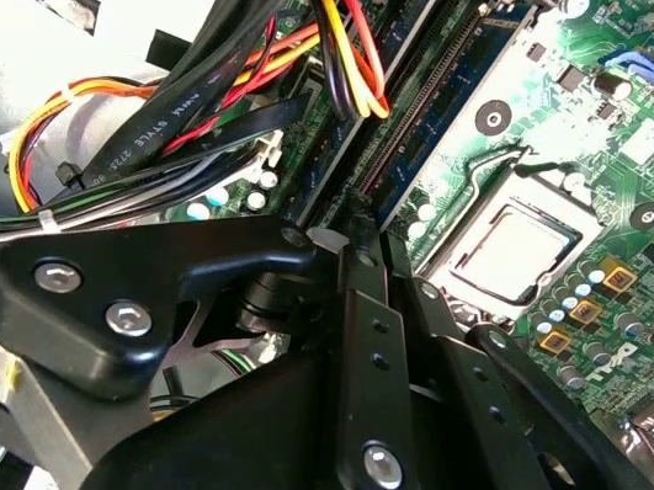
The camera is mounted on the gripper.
Q1. 4cm: is the spot at (209, 250) farther than that from the camera? True or false?
A1. true

Q2. Does the spot at (547, 453) appear closer to the camera than the spot at (327, 446) in this picture? True or false?
A2. false

Q3. How far off is the spot at (19, 461) from whoever took this picture, in centimetres?
A3. 17.3cm

Q4. is the spot at (590, 253) more distant from the lens than the spot at (285, 148)
True or false?
A4. true

Q5. what is distance of the spot at (404, 198) to the camera
Measure in centimetres.
A5. 16.5cm

Q6. The spot at (209, 250) is how far from the spot at (547, 453), in centimetres?
A6. 8.0cm

